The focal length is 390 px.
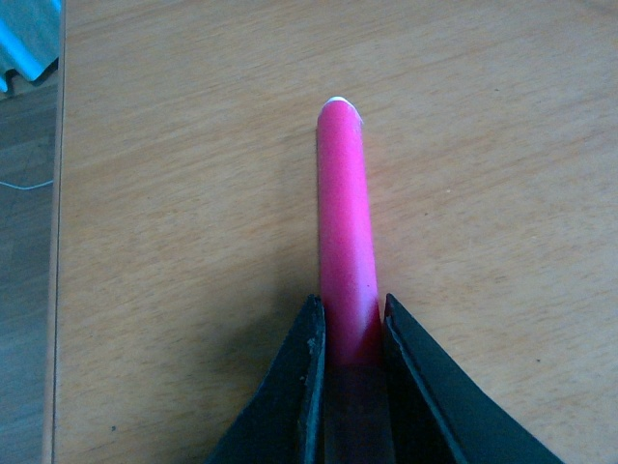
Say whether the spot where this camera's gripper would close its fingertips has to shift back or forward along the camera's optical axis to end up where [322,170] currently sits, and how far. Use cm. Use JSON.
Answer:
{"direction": "forward", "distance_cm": 2.2}

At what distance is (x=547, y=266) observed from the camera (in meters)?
0.111

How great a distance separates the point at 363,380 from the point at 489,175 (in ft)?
0.278

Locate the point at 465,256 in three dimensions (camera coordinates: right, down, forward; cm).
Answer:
(4.7, 0.6, 11.5)

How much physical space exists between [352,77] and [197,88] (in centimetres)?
7.0

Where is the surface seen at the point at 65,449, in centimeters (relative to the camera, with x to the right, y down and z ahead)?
(-6.3, 5.4, 9.8)

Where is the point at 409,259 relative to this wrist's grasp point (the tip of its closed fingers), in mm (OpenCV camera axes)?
(20, -12, 15)

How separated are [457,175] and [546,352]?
6.2 centimetres

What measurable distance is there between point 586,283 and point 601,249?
0.043 ft

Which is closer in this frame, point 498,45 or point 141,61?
point 498,45

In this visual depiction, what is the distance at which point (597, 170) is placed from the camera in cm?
12.7

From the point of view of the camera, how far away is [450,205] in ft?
0.412

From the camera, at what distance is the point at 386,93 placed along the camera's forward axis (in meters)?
0.158

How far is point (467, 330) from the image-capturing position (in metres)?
0.104

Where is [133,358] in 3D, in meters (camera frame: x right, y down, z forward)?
(-0.050, 0.034, 0.109)

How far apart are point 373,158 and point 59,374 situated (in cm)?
12.0

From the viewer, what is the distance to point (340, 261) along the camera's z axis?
10.1 centimetres

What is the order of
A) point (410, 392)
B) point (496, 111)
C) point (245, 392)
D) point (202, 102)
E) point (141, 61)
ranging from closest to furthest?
point (410, 392) → point (245, 392) → point (496, 111) → point (202, 102) → point (141, 61)

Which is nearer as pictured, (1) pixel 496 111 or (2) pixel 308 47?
(1) pixel 496 111

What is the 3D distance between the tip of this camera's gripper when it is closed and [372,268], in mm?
12

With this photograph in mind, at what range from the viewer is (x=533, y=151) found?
13.5 cm

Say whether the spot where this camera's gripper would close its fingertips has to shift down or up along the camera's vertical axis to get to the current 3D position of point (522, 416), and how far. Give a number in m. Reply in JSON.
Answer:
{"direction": "down", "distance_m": 0.024}

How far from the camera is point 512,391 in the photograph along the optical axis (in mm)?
95

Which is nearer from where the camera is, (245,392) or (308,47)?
(245,392)

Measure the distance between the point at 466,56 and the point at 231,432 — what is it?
17.3 cm

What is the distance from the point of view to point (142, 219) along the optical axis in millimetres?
135

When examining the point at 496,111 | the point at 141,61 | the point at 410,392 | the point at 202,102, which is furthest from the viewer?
the point at 141,61
